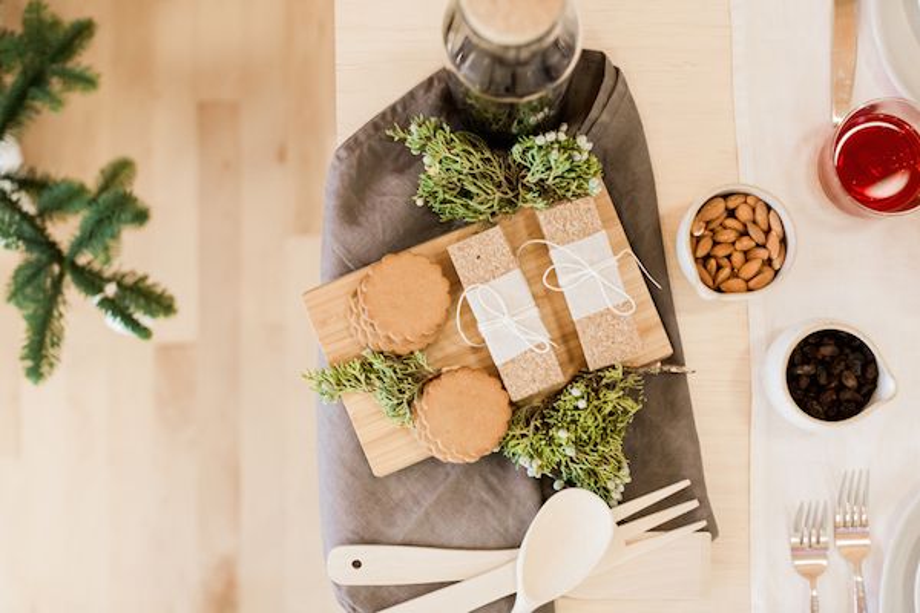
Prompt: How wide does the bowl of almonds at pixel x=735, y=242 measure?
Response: Approximately 9.1 cm.

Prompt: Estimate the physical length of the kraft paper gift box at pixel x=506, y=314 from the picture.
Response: Approximately 13.0 cm.

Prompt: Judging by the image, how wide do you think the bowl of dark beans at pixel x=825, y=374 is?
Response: Approximately 10.2 cm.

